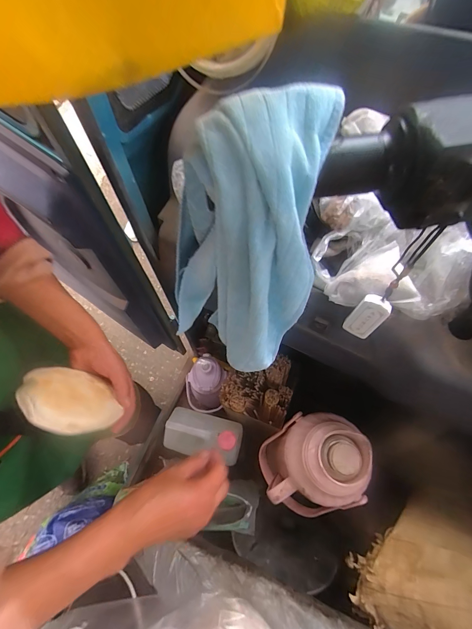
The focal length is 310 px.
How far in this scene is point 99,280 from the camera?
590 mm

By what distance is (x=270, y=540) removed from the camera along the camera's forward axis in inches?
23.69

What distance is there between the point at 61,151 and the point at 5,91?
162mm

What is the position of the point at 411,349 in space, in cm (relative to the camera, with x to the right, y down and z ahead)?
(20.2, 4.0, 35.2)

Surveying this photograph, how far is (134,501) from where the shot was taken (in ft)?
0.97

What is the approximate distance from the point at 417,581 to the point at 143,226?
1.967ft

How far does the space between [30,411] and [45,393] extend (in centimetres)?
2.5

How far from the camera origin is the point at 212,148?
15.7 cm

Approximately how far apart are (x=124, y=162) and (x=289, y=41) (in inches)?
9.67

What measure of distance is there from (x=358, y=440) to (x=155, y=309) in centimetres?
43.2

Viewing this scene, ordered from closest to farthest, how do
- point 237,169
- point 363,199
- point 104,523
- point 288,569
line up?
point 237,169, point 104,523, point 363,199, point 288,569

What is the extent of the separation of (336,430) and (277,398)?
0.387ft

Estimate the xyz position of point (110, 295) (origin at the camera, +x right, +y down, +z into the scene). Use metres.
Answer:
(-0.263, -0.041, 0.639)

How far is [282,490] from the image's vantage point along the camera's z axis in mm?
516

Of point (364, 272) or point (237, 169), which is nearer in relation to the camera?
point (237, 169)

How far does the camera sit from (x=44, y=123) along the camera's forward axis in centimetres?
28.0

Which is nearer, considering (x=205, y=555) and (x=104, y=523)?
(x=104, y=523)

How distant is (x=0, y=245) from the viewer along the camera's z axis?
0.33 metres

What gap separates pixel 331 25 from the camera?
315 mm

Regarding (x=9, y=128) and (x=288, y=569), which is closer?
(x=9, y=128)

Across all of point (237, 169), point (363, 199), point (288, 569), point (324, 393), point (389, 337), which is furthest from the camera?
point (324, 393)

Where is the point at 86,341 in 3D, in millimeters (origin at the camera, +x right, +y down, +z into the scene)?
(-208, 38, 424)

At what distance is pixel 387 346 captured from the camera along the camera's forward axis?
14.20 inches
